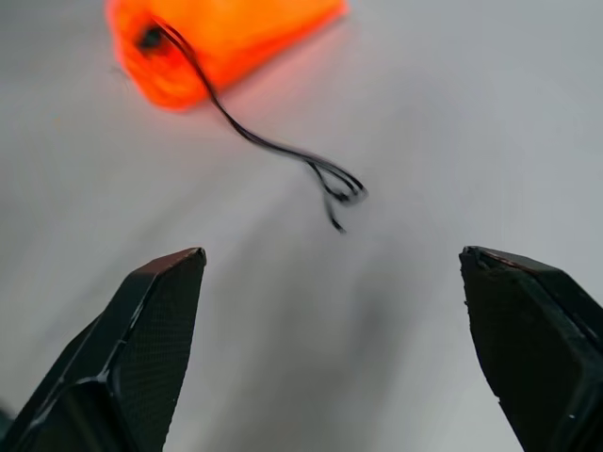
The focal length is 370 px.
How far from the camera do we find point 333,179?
0.23 m

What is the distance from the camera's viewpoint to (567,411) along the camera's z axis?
6.0 cm

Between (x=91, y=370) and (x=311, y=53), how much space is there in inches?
11.06

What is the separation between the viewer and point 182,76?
0.796 ft

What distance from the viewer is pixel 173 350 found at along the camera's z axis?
78mm

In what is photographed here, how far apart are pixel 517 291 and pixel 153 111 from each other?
240 millimetres

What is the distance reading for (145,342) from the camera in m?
0.07

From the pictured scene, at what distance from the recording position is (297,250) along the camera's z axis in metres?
0.20

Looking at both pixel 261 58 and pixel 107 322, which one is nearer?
pixel 107 322

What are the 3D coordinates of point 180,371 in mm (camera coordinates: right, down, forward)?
(-26, 33, 82)

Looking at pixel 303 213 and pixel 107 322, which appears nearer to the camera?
pixel 107 322

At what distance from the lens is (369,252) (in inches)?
7.87

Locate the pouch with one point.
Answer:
(208, 39)

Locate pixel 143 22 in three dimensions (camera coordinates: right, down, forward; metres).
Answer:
(-0.101, -0.135, 0.242)

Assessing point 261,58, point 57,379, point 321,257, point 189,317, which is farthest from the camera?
point 261,58

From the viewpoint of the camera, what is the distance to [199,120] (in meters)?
0.24

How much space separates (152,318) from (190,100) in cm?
20.9

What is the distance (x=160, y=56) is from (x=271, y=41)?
0.257ft
